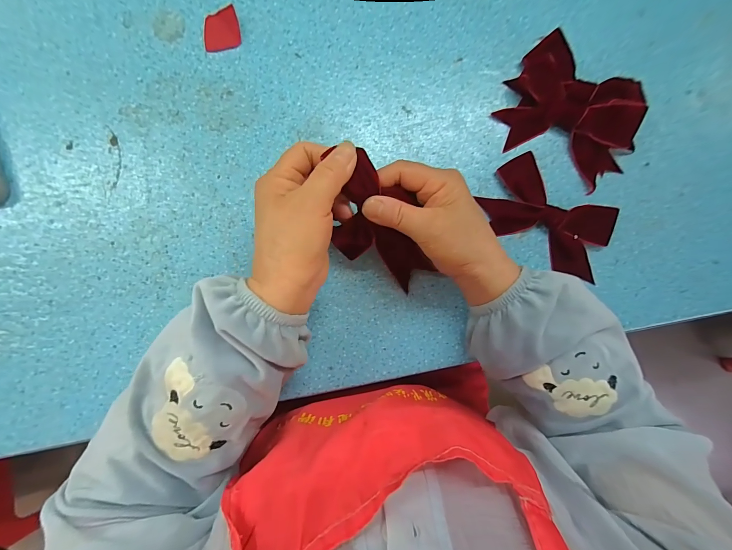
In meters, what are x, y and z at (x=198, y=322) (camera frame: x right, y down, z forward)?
(-0.112, 0.032, 0.219)

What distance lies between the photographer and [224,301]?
0.214 m

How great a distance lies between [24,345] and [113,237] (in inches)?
4.86

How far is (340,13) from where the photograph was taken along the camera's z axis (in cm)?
32.0

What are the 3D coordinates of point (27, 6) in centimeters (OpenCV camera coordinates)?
(-30.4, -24.1, 29.4)

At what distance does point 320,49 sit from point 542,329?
1.063ft

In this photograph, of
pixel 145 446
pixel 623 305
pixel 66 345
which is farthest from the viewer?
pixel 623 305

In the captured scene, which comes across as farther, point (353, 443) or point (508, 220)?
point (508, 220)

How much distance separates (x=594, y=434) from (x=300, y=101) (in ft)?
1.283

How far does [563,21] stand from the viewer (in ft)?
1.111

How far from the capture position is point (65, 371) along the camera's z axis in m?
0.298

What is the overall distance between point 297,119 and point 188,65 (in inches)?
4.33

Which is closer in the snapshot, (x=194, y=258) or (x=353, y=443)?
(x=353, y=443)

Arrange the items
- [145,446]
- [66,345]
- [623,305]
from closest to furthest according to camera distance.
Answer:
[145,446] → [66,345] → [623,305]

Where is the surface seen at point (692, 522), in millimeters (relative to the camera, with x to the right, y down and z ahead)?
(203, 153, 203)

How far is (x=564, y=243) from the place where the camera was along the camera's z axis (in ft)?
1.076

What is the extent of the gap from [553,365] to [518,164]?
7.53 inches

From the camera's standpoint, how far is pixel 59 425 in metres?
0.297

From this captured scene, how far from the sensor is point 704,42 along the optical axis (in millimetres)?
349

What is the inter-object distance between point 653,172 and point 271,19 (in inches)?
16.54

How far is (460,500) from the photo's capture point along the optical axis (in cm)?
20.6

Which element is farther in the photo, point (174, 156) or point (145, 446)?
point (174, 156)

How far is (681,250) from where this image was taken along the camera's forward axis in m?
0.347
